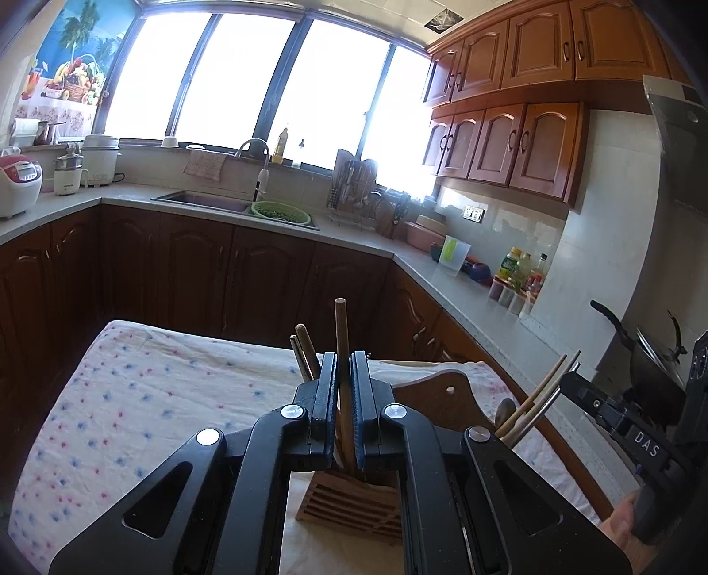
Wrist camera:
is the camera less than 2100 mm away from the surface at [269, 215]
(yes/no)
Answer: yes
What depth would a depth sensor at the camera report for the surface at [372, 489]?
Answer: ~149 mm
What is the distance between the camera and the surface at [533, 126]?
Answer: ~738 mm
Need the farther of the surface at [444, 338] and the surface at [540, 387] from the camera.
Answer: the surface at [444, 338]
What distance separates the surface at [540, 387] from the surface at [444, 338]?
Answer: ~637 mm
